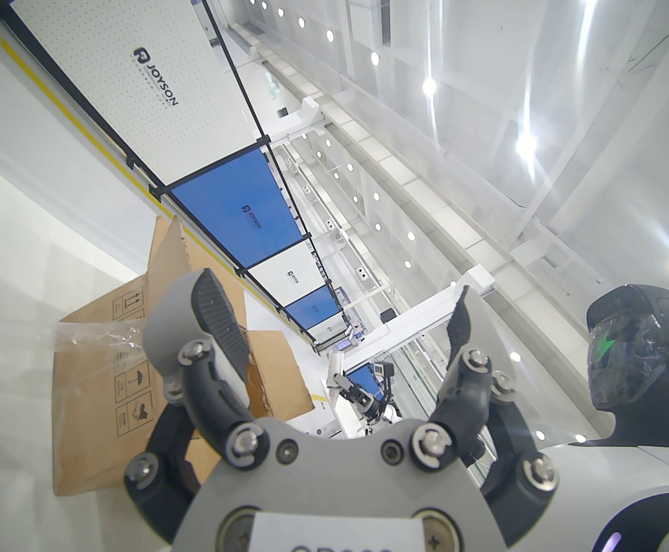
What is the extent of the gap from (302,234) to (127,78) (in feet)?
7.806

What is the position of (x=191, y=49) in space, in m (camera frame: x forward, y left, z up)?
(1.650, 1.066, 1.609)

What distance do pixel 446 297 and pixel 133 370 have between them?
7445 mm

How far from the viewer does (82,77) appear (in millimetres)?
1471

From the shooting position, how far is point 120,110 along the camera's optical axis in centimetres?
170.9

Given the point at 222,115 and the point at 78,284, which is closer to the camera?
the point at 78,284

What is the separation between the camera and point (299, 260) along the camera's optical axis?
4.035 meters

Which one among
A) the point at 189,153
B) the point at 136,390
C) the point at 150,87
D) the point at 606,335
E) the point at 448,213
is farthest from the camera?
the point at 448,213

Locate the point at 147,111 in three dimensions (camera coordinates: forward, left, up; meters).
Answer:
(1.797, 1.479, 1.258)

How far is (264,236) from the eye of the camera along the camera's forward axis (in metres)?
3.333

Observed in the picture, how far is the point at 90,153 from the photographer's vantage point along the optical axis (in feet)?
5.224

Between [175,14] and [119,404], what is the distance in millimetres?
2361

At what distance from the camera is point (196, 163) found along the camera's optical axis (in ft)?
7.404

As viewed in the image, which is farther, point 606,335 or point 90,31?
point 90,31

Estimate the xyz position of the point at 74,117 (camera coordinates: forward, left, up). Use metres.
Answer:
(1.551, 1.839, 1.088)

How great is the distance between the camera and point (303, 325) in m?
5.917

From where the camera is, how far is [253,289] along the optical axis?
3.927 metres

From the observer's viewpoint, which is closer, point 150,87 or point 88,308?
point 88,308

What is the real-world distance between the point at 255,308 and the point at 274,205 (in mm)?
1547

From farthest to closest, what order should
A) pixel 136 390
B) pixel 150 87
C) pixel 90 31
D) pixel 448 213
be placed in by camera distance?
pixel 448 213
pixel 150 87
pixel 90 31
pixel 136 390

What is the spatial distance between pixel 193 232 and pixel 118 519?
286.8 cm

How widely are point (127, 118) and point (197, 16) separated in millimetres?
890

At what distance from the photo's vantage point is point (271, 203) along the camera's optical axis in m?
2.990
